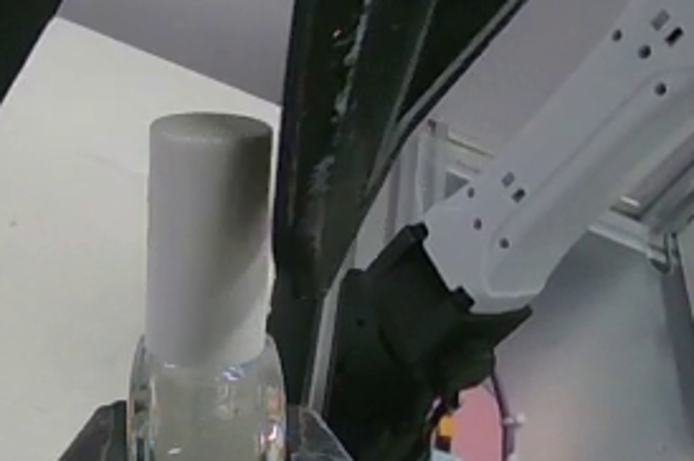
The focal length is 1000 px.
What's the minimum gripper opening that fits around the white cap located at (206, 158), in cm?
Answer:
Just about 1.5 cm.
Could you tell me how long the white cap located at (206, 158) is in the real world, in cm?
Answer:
Roughly 3.1 cm.
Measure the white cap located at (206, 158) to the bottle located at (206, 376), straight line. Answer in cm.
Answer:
About 2.8 cm apart.
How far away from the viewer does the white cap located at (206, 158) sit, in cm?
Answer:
11.8 cm.
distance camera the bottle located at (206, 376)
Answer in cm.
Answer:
Roughly 12.7 cm.
